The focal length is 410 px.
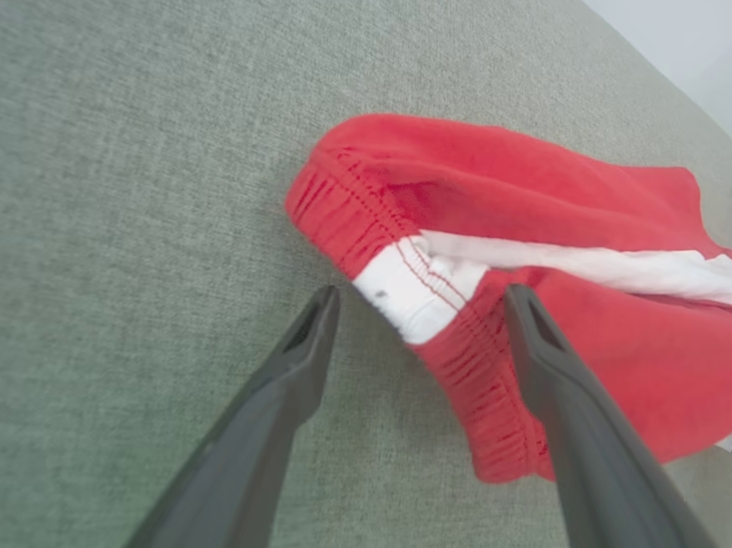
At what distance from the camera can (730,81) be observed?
563mm

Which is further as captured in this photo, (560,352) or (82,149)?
(82,149)

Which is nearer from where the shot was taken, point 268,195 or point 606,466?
point 606,466

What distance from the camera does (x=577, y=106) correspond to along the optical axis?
249 millimetres

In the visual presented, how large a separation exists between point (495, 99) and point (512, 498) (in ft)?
0.63

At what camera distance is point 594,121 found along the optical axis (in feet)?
0.84

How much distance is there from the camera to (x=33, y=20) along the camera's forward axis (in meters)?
0.12

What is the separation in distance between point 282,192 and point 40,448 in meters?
0.09

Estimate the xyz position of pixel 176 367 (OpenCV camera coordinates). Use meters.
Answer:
(-0.051, 0.026, 0.115)

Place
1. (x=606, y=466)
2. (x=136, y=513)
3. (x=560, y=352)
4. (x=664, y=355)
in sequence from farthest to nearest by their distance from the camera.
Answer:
(x=664, y=355)
(x=136, y=513)
(x=560, y=352)
(x=606, y=466)

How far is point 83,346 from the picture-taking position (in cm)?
10.7

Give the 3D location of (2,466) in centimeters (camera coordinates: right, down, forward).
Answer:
(-8.3, 4.4, 9.6)

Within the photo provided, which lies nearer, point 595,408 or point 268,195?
point 595,408

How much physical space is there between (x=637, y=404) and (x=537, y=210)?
0.08 m

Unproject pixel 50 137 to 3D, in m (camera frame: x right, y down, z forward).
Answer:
(-0.082, -0.036, 0.113)

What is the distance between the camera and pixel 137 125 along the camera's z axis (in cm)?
12.3

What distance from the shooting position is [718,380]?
0.459ft

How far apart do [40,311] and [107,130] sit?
52 mm

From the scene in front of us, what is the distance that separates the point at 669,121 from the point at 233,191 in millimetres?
399

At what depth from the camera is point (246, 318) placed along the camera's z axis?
0.410 feet

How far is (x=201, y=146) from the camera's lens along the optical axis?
130 millimetres

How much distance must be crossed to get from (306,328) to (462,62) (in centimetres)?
17.2

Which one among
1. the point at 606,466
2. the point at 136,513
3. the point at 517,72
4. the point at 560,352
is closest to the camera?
the point at 606,466
